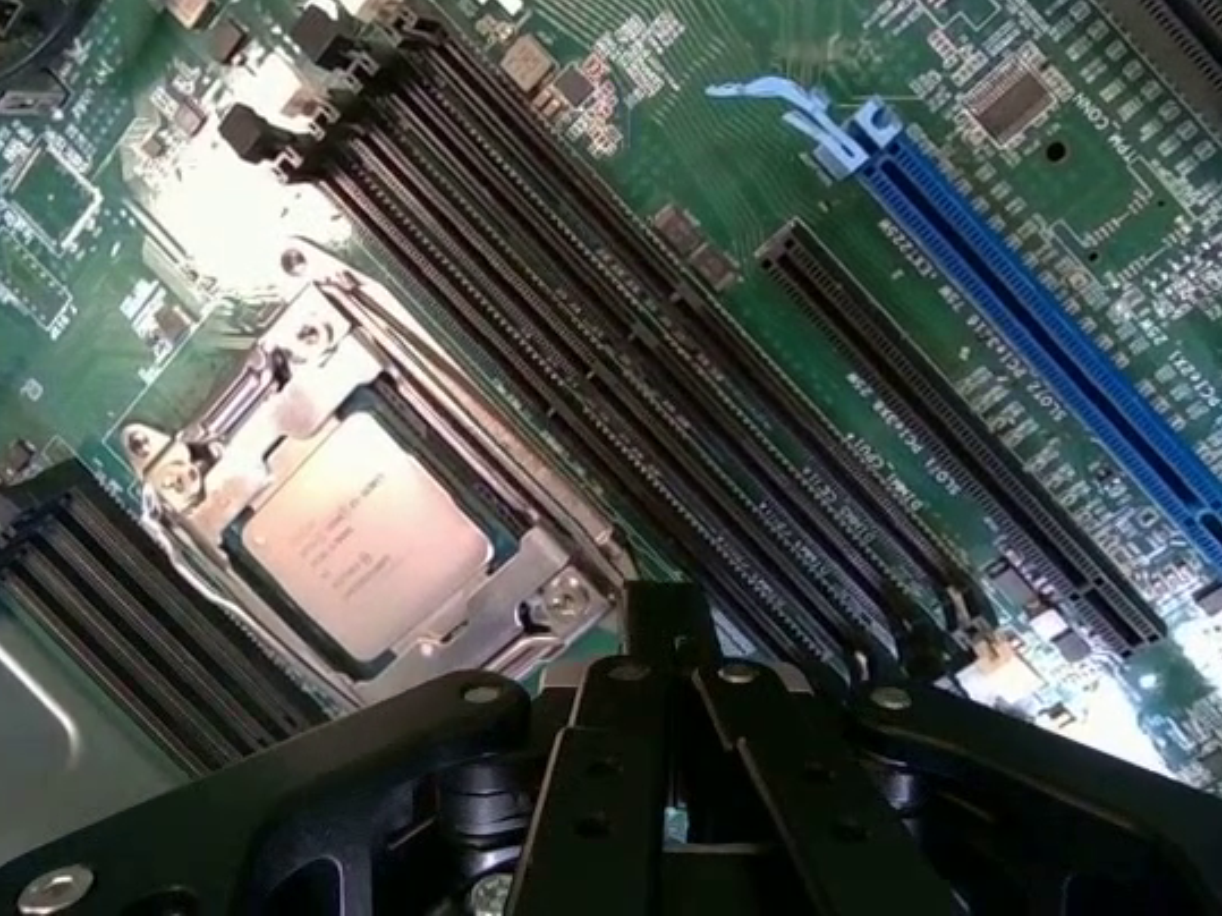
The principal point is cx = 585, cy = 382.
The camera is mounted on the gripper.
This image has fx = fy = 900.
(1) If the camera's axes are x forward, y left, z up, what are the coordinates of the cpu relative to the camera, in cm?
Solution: (17.2, 4.3, -2.8)
